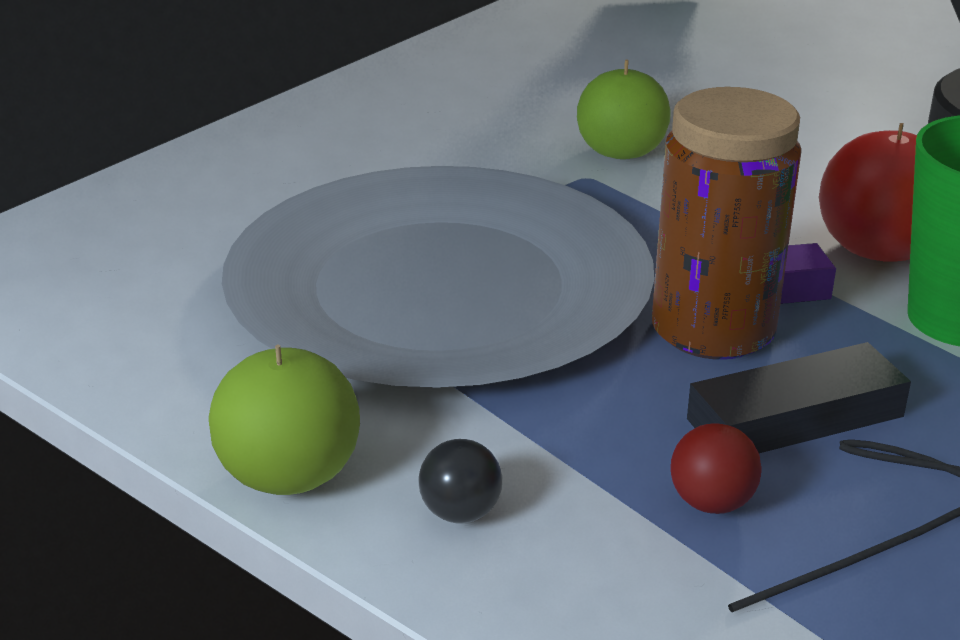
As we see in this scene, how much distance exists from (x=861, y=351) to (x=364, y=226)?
1.067 feet

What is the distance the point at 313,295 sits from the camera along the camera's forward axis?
2.717 ft

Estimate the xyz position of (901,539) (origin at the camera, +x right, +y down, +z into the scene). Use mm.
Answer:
(196, 102, 650)

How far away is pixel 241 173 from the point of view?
0.973m

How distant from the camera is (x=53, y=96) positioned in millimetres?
925

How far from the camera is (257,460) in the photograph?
64.6 cm

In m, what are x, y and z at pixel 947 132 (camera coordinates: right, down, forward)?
(0.265, -0.106, 0.791)

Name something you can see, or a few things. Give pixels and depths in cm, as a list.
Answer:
- block (803, 397): 71.1 cm
- ball (460, 481): 64.0 cm

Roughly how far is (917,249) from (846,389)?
116 mm

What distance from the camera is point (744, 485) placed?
64.7 centimetres

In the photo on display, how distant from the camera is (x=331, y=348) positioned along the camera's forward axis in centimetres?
76.8

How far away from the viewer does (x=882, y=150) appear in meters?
0.834

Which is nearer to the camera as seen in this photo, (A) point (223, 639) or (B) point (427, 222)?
(B) point (427, 222)

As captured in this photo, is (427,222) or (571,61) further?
(571,61)

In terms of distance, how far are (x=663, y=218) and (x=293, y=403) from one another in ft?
0.777

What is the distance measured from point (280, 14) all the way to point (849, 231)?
468 mm

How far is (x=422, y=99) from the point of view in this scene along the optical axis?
3.541 ft
